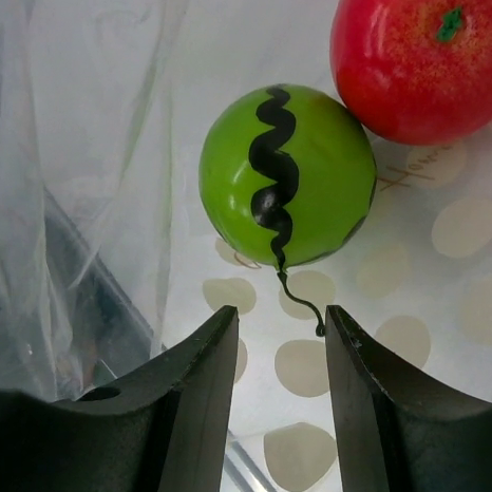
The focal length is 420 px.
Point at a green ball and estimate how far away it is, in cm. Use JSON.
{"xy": [287, 164], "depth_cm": 15.1}
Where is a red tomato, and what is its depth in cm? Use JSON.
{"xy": [426, 71], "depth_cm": 13.9}
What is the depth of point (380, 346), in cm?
10.4
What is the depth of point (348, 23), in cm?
14.8
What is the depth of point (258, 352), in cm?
27.1
